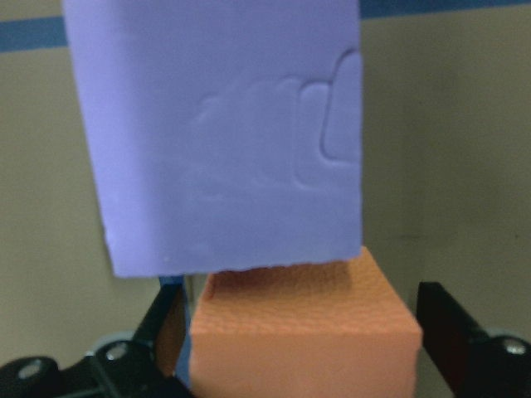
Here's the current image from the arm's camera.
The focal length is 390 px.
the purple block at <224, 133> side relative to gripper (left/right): Left.
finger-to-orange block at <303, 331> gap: 63 millimetres.
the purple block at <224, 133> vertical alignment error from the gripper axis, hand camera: Up: 67 millimetres.
